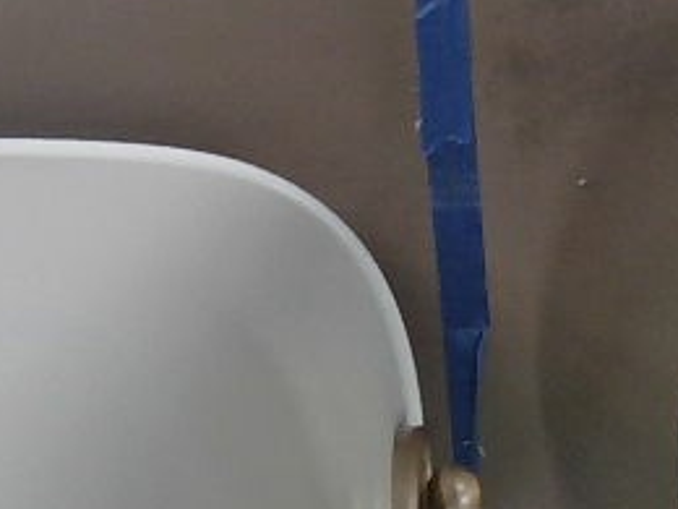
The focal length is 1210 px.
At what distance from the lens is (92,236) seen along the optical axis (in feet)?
0.649

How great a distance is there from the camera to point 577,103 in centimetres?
23.2

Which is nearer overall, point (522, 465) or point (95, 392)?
point (95, 392)

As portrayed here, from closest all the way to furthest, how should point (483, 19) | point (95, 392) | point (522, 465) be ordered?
point (95, 392)
point (483, 19)
point (522, 465)

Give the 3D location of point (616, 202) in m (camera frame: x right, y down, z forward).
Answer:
(0.055, -0.010, 0.237)

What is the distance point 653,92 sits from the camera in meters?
0.229

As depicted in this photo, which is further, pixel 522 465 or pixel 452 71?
pixel 522 465

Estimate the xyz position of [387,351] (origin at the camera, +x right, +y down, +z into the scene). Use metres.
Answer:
(0.010, 0.019, 0.240)

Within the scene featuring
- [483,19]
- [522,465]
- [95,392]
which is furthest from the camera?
[522,465]

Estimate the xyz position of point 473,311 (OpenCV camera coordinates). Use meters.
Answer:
(0.028, 0.012, 0.250)

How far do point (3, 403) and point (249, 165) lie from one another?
0.113 metres

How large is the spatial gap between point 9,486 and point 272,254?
92 mm

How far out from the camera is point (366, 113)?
0.240 meters

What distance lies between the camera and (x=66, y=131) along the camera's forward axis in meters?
0.251

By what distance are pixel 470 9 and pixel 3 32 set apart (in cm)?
9.3

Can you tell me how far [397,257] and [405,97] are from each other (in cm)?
3.3

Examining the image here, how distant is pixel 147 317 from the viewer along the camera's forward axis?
0.170 m

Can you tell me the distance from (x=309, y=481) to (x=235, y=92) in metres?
0.098

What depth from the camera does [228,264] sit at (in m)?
0.199

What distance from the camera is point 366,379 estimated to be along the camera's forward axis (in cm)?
21.8

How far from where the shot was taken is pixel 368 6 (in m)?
0.232
